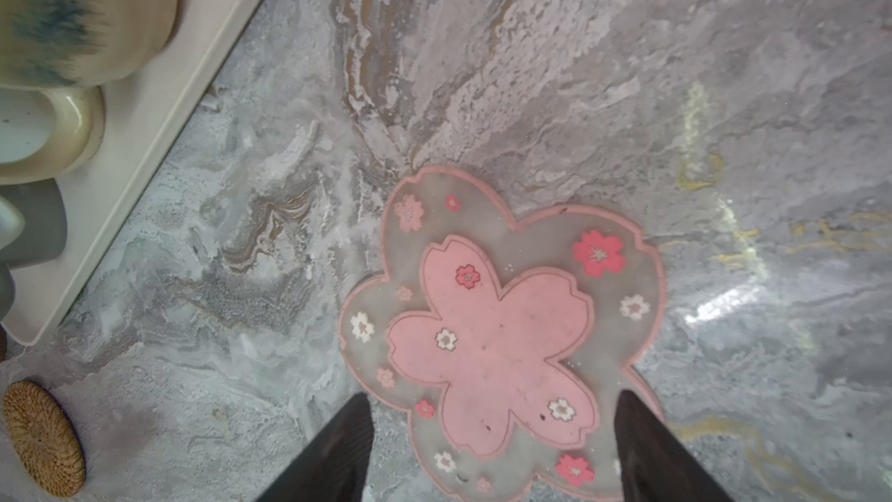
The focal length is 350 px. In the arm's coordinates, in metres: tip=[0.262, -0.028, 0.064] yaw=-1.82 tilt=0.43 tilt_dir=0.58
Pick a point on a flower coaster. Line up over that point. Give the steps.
Flower coaster: pixel (496, 336)
Spot straight below the gripper: (529, 318)
Gap right in the picture ≈ -0.014 m
Gap up in the picture ≈ -0.010 m
Picture right, in the arm's axes = (cos(yaw), sin(yaw)) = (cos(-1.82), sin(-1.82)) = (-0.247, -0.969)
Picture up, in the arm's axes = (-sin(yaw), cos(yaw)) = (0.969, -0.247)
Move = gap right × picture right + gap up × picture up = -0.014 × (-0.247, -0.969) + (-0.010) × (0.969, -0.247) = (-0.006, 0.016) m
Target = tip + move = (0.262, -0.028) + (-0.006, 0.016) = (0.256, -0.012) m
Length of the move = √((-0.006)² + 0.016²) = 0.017 m
Already lined up (within 0.02 m)? 0.017 < 0.02, so yes
